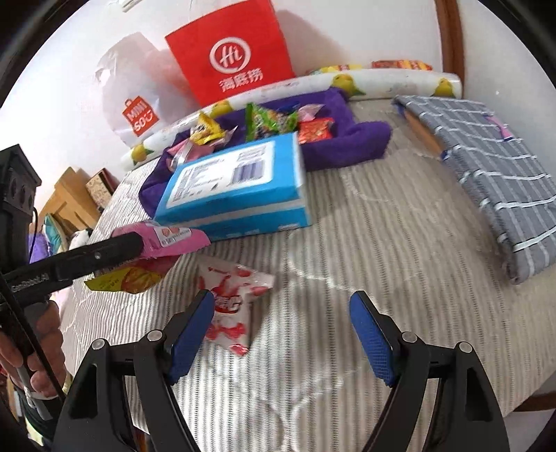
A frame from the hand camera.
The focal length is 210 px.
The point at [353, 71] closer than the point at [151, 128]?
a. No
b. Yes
b
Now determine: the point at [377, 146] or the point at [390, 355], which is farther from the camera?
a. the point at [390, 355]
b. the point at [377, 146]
b
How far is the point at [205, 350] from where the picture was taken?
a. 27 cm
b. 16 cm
b
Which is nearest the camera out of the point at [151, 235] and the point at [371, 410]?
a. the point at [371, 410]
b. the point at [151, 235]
a
